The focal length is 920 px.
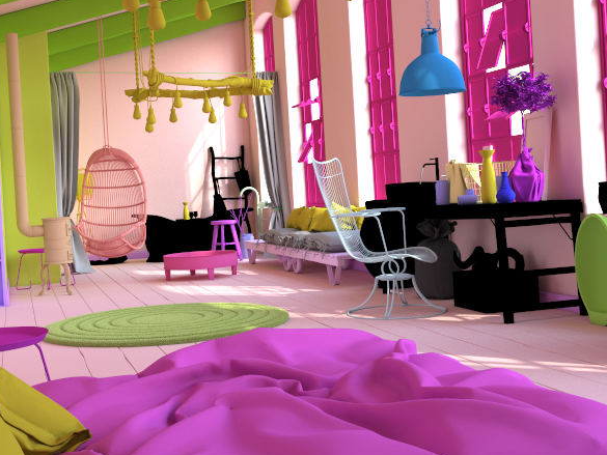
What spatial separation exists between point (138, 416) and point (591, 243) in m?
4.46

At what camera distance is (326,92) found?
11506 mm

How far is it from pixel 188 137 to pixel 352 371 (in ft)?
40.9

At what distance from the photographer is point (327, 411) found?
2.60 meters

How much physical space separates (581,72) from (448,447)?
4.85m

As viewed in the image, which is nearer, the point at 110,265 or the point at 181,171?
the point at 110,265

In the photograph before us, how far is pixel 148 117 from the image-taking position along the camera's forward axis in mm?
10066

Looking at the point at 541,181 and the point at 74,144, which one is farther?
the point at 74,144

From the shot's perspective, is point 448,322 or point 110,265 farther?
point 110,265

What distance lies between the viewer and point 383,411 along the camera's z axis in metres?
2.42

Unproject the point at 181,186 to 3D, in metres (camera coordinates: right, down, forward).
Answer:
(-2.00, -0.68, 14.92)

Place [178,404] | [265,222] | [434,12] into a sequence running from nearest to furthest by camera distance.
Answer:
[178,404] → [434,12] → [265,222]

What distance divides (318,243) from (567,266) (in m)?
3.72

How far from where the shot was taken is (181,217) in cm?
1494

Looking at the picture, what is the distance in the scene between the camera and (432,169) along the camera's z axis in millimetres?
8796

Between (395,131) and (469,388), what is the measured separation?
7814 mm

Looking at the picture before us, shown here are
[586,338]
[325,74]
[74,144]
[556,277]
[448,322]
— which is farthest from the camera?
[74,144]

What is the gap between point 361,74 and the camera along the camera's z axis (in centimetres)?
1067

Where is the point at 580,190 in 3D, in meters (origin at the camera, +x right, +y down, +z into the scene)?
(1.95, -0.27, 6.55)

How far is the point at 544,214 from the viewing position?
21.0ft

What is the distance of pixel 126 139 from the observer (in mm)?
14636

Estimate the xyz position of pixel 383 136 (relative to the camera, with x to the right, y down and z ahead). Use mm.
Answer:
(903, -1035, 10418)

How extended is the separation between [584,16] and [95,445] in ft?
17.3
